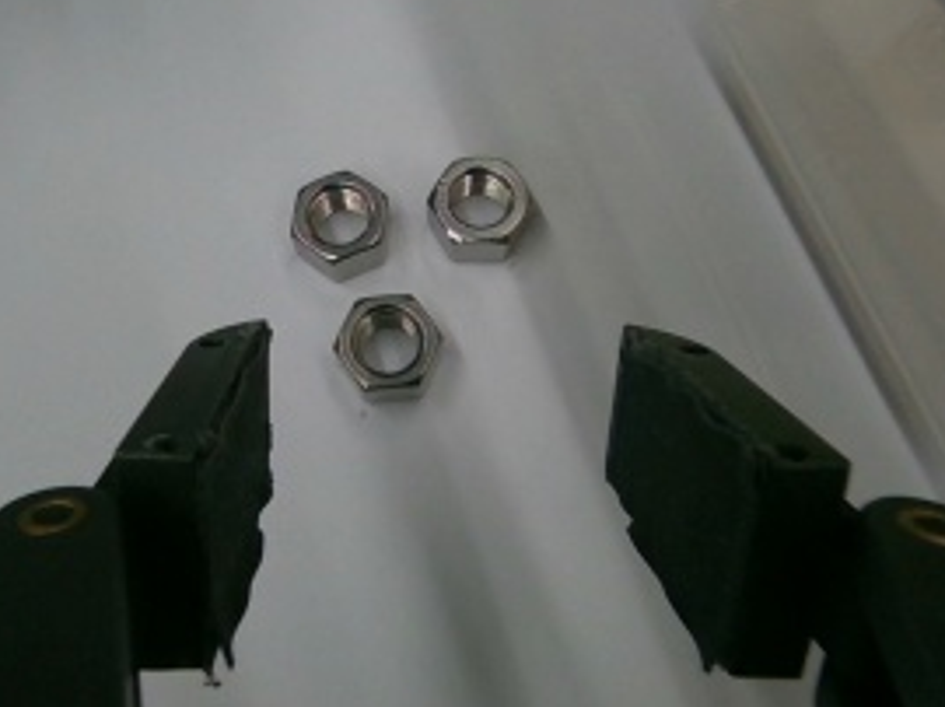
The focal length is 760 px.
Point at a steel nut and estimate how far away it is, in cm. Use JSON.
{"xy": [379, 313], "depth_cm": 16.8}
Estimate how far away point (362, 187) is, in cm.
17.3
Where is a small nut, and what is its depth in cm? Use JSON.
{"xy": [477, 243], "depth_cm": 16.9}
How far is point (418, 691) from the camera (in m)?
0.150
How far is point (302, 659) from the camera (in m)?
0.153
